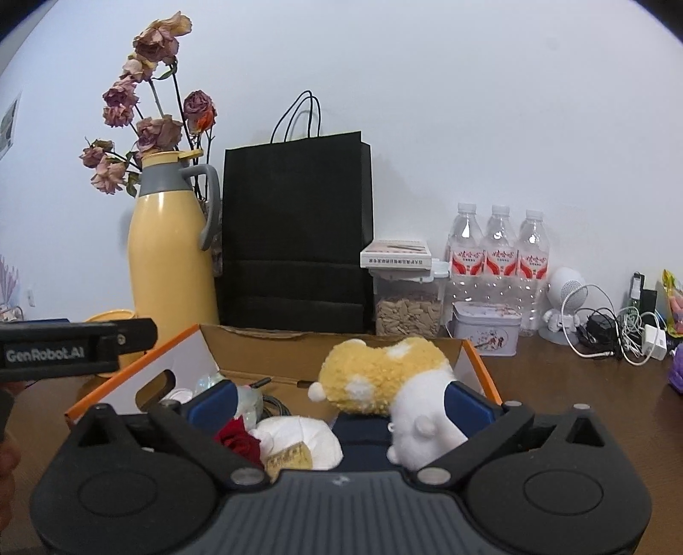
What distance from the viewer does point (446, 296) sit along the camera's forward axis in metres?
0.515

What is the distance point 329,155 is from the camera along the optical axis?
436 mm

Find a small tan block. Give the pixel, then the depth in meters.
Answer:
[288, 459], 0.189 meters

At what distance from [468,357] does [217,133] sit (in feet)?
2.096

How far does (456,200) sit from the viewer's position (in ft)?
1.690

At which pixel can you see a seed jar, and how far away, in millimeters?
[407,307], 457 millimeters

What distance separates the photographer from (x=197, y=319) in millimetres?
439

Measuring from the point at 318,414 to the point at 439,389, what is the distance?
0.163 metres

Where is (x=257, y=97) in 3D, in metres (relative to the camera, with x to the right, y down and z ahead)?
(-0.174, -0.431, 0.530)

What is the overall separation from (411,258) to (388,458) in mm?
283

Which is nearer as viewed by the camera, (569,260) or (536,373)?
(536,373)

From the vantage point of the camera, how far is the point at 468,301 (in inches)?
19.98

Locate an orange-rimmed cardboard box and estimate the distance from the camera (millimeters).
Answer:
[128, 384], 246 millimeters

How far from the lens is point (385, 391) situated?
222 mm

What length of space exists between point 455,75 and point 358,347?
53.2 centimetres

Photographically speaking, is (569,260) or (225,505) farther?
(569,260)

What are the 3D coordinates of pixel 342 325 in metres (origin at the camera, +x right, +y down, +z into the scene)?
(0.000, 0.029, 0.499)

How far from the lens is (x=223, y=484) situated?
5.3cm

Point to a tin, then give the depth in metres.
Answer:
(486, 328), 0.432 metres

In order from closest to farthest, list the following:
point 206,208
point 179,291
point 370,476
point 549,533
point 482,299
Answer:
point 549,533
point 370,476
point 179,291
point 206,208
point 482,299

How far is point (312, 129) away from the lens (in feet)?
1.744

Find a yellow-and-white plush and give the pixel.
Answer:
(383, 375)
